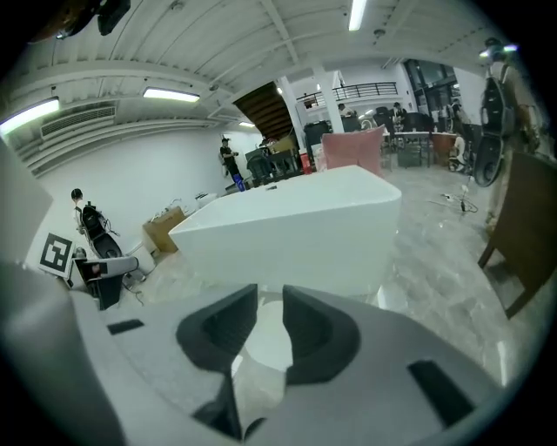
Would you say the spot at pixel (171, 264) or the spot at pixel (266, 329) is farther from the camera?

the spot at pixel (171, 264)

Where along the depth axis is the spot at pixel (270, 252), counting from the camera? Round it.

60 cm

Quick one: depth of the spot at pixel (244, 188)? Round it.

126 cm

